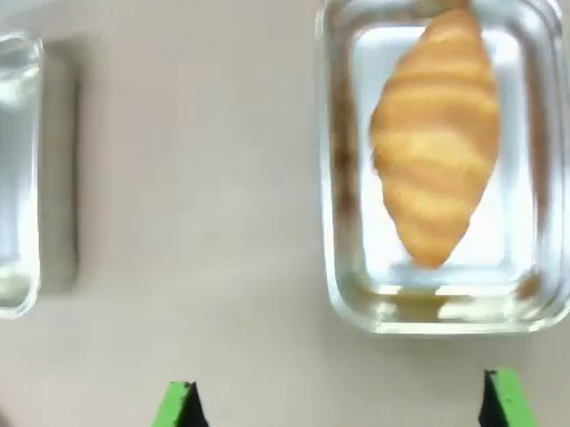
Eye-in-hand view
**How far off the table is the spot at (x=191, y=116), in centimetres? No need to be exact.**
0 cm

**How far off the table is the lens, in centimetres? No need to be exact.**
28 cm

